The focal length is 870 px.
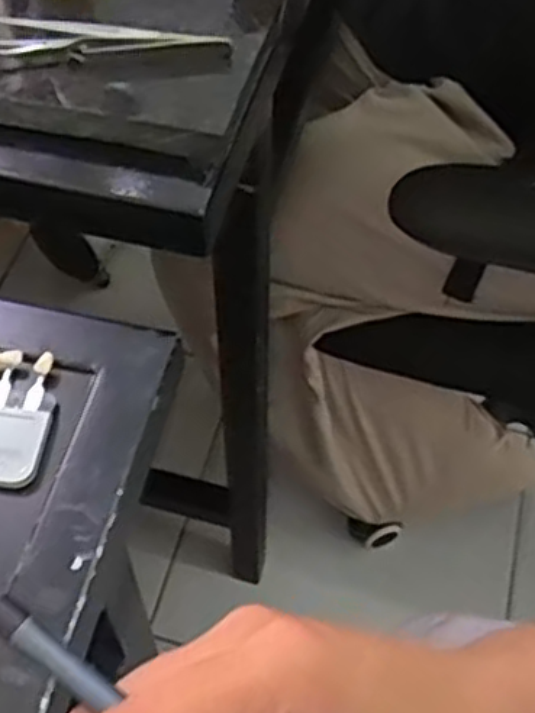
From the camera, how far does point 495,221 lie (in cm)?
54.7

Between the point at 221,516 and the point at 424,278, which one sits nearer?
the point at 424,278

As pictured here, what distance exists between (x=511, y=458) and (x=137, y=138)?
701 millimetres

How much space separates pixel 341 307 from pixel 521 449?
1.115 feet

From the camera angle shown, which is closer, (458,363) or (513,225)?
(513,225)

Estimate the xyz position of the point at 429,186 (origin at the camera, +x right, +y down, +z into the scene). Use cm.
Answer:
(10.2, -10.8, 56.7)

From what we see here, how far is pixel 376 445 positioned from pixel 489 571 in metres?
0.287

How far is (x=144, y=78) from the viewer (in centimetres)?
43.8

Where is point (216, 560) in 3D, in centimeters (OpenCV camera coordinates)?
(-6.5, 25.7, 109.6)

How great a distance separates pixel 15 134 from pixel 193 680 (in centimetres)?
33.6

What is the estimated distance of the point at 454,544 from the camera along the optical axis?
1083mm

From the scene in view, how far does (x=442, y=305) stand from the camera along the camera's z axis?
0.733 meters

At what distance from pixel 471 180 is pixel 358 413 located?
0.366 metres

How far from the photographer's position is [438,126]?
2.289 ft

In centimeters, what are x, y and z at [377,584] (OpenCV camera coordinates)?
(13.4, 28.4, 110.1)

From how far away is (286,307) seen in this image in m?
0.787

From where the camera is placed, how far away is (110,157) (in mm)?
441

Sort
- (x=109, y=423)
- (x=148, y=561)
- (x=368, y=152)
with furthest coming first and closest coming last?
1. (x=148, y=561)
2. (x=368, y=152)
3. (x=109, y=423)

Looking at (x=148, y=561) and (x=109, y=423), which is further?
(x=148, y=561)

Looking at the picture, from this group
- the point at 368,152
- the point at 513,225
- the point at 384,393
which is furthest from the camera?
the point at 384,393

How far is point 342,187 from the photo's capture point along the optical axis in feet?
2.346

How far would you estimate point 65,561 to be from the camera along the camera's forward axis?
0.363m

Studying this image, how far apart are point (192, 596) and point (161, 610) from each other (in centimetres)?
4.2
